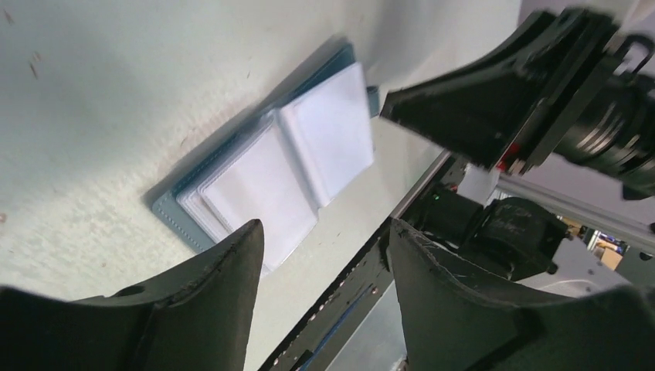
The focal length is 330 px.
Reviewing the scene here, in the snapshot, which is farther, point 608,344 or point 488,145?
point 488,145

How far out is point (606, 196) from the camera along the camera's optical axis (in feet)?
1.964

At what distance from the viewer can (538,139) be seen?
199 mm

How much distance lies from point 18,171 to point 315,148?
148 millimetres

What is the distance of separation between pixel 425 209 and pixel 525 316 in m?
0.385

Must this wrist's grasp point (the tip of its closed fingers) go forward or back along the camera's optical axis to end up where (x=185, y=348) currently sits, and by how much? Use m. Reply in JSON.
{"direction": "back", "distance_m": 0.081}

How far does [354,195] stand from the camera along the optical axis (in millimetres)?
307

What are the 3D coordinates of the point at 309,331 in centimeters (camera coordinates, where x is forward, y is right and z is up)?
(34.9, -2.1, -15.3)

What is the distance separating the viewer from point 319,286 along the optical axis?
12.93 inches

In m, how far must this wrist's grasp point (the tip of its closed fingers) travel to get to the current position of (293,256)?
0.135

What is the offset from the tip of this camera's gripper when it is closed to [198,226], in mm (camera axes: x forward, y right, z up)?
(39, -73, -5)

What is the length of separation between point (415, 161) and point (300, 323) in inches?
8.44

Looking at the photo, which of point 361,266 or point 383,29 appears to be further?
point 361,266

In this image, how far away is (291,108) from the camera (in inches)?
7.65

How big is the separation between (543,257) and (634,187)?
14.6 centimetres

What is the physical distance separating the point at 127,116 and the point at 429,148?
0.323 metres

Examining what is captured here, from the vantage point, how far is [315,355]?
0.380 meters

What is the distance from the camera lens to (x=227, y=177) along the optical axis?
0.178 metres

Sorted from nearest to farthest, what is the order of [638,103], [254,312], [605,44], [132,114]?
[132,114] → [605,44] → [638,103] → [254,312]

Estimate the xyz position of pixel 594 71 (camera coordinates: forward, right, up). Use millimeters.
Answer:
(177, 143, 62)

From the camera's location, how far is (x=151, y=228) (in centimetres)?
16.9

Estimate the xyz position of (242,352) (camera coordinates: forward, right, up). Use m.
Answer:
(0.111, -0.029, -0.056)

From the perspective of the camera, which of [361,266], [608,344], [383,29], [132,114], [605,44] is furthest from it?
[361,266]

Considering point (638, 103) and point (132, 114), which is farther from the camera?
point (638, 103)

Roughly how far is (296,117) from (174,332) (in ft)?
0.501

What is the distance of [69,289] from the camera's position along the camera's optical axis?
15.2 cm

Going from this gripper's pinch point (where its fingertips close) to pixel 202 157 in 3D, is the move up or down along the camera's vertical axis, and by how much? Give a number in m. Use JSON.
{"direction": "up", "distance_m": 0.033}
